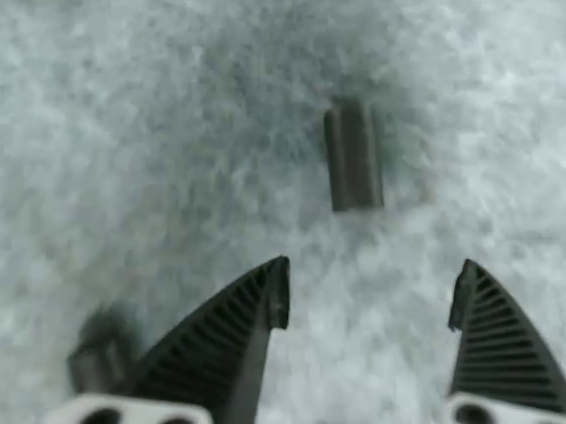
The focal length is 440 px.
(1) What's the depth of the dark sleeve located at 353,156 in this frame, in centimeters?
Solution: It's roughly 14.7 cm from the lens.
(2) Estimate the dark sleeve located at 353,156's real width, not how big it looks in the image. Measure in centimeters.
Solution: roughly 1.7 cm
